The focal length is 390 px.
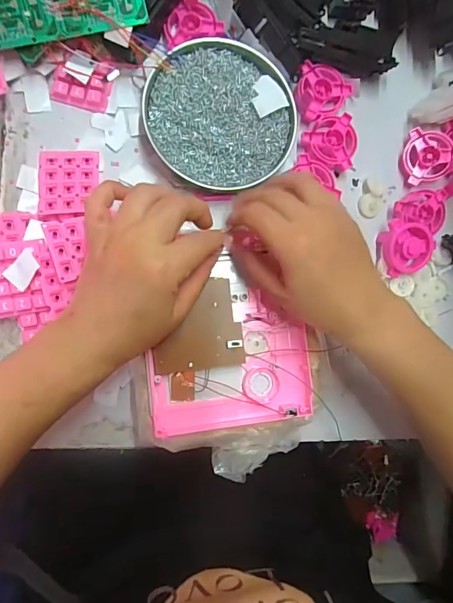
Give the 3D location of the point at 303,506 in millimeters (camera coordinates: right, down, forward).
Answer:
(80, 213, 400)

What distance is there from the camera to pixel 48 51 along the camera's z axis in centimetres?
32.3

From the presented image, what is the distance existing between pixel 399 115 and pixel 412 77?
0.046 m

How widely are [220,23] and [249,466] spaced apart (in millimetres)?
399

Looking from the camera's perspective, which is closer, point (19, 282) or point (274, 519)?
point (19, 282)

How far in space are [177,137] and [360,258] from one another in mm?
200

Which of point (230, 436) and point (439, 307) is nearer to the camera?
point (230, 436)

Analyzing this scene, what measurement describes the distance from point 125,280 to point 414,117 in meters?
0.342

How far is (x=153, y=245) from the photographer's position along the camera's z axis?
0.253 m

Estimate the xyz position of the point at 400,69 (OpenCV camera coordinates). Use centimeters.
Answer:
(18.0, -24.0, 39.9)

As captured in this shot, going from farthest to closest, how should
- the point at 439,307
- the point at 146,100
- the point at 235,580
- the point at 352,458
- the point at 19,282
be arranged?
the point at 352,458
the point at 439,307
the point at 146,100
the point at 19,282
the point at 235,580

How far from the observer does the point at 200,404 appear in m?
0.326

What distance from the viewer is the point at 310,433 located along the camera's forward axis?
36.1 cm

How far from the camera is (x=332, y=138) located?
372mm

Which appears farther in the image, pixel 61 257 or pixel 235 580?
pixel 61 257

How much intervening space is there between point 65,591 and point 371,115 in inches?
21.46

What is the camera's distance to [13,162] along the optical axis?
340 millimetres

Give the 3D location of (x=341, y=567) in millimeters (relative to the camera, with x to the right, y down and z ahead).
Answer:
(108, 251, 364)

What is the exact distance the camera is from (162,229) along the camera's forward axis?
257 mm

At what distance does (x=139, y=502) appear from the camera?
1.330 feet

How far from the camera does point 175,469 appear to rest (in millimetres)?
427

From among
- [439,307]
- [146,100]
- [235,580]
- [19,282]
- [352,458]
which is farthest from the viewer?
[352,458]

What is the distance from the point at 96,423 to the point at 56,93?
295 mm
